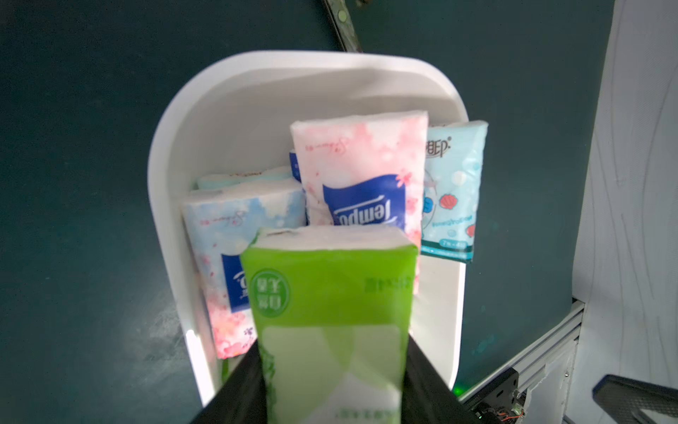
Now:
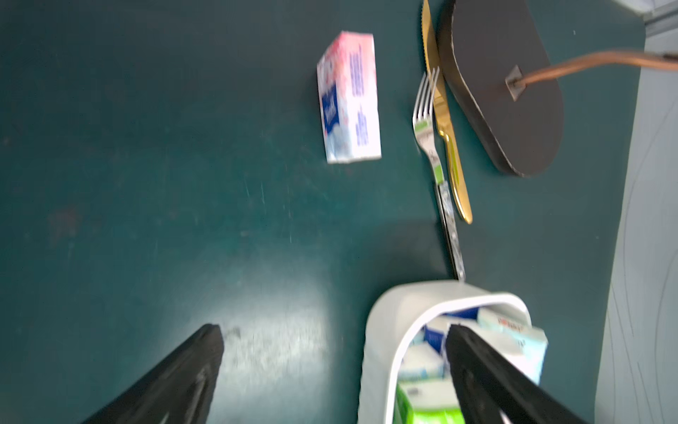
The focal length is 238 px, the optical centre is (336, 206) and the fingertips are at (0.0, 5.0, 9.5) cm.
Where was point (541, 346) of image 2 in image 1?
[478, 136]
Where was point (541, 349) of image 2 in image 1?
[477, 140]
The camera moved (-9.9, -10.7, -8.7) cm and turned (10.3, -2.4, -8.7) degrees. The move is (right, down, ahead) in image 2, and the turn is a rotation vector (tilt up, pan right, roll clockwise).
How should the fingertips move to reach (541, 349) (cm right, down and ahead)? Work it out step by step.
Same point in image 1: (477, 140)
Lens distortion: small, but non-square pixels can throw off triangulation
Depth ≈ 20.1 cm
Right of the camera ≈ 17.4 cm
Down from the camera ≈ 11.4 cm
From the fingertips = (right, down, depth) - fingertips = (17.4, 11.4, 20.1) - (0.0, 5.0, 9.5) = (17.4, 6.4, 10.6) cm
Between the fingers? no
